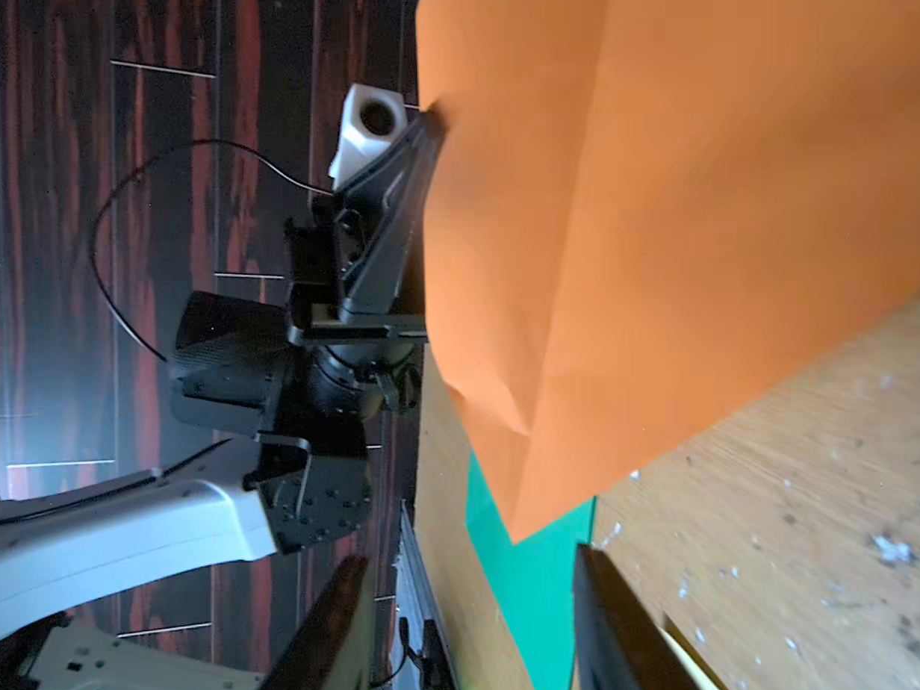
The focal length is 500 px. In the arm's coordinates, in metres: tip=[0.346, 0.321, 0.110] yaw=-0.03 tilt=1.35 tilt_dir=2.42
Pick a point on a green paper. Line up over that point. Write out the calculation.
Green paper: at (532, 567)
Spot straight below the gripper: (864, 545)
Error right in the image ≈ -0.205 m
Error up in the image ≈ -0.059 m
Image right, in the arm's axes = (cos(yaw), sin(yaw)) = (cos(-0.03), sin(-0.03)) = (1.000, -0.030)
Image up, in the arm's axes = (-sin(yaw), cos(yaw)) = (0.030, 1.000)
Move = error right × image right + error up × image up = -0.205 × (1.000, -0.030) + (-0.059) × (0.030, 1.000) = (-0.207, -0.053) m
New position = tip + move = (0.346, 0.321) + (-0.207, -0.053) = (0.139, 0.268) m
Length of the move = √((-0.207)² + (-0.053)²) = 0.214 m
Already lined up (within 0.02 m)? 0.214 ≥ 0.02, so no
